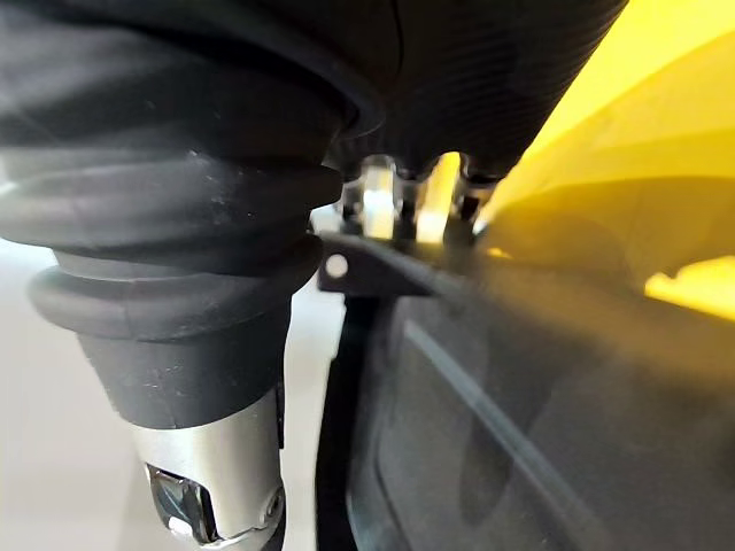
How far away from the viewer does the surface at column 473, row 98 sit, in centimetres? 7 cm
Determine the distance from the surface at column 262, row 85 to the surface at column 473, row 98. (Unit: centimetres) 5 cm
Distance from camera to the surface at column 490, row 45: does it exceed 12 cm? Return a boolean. false
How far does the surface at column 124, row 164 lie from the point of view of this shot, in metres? 0.05 m
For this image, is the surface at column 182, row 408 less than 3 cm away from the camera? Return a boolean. false
